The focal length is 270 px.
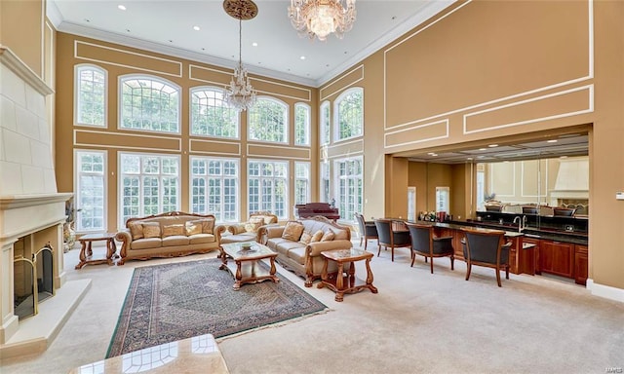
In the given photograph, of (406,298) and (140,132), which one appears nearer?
(406,298)

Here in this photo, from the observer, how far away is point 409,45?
6.91 m

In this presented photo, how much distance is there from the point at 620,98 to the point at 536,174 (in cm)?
289

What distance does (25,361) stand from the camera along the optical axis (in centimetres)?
250

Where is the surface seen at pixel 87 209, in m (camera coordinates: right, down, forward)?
(-6.13, 0.63, 7.45)

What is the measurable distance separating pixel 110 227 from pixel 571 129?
1045cm

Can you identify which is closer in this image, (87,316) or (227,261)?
(87,316)

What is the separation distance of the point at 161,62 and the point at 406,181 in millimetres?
8231

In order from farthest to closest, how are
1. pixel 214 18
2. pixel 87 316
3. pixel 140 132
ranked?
pixel 140 132 > pixel 214 18 > pixel 87 316

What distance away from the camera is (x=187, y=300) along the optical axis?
3867mm

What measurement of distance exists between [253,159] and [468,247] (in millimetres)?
7306

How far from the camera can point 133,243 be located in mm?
5898

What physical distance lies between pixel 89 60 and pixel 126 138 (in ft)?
7.19

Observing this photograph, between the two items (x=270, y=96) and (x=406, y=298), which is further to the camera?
(x=270, y=96)

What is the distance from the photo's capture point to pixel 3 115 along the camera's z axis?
282 centimetres

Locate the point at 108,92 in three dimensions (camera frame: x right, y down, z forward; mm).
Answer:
(-5714, -2672, 7672)

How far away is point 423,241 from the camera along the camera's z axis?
5.30 m

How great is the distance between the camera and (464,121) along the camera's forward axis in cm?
566

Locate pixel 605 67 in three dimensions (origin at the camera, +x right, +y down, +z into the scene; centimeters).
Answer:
(414, -168, 384)

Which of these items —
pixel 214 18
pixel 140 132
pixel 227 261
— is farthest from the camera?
pixel 140 132

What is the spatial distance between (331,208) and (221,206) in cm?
370

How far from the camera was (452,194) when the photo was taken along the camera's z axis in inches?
347

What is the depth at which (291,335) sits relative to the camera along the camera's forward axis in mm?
2941
